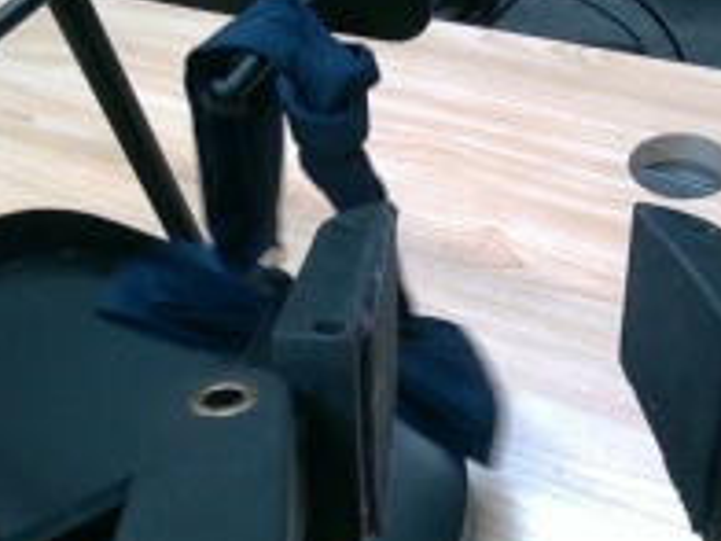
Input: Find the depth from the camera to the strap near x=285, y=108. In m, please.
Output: 0.166m.
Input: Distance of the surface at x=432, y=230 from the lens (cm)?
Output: 37.3cm.
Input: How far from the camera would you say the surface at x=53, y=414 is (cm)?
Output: 34.1cm.
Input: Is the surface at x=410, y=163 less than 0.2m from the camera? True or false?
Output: False.
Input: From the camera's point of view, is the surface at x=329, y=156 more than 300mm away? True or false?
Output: False.
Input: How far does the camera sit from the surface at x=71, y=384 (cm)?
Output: 34.9cm.
